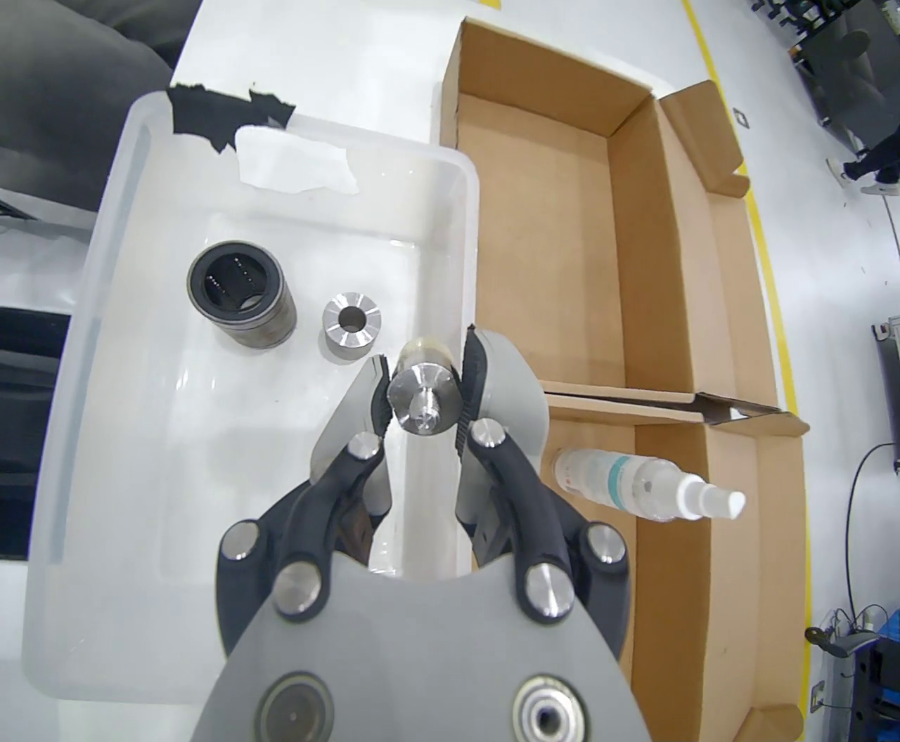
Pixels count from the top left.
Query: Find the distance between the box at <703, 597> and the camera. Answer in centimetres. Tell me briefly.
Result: Seen from the camera, the box at <703, 597> lies at a depth of 24.6 centimetres.
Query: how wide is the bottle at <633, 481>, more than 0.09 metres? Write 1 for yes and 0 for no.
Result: 0
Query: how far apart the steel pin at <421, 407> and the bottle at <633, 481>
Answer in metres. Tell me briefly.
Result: The estimated distance from the bottle at <633, 481> to the steel pin at <421, 407> is 0.184 metres.
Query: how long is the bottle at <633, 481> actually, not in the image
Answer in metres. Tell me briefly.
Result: The longest measurement of the bottle at <633, 481> is around 0.135 metres.
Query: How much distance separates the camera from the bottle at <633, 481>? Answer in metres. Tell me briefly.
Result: The z-distance from the camera to the bottle at <633, 481> is 0.215 metres.
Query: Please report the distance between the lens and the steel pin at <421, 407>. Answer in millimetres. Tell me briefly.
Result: From the viewpoint of this photo, the steel pin at <421, 407> is 106 millimetres away.
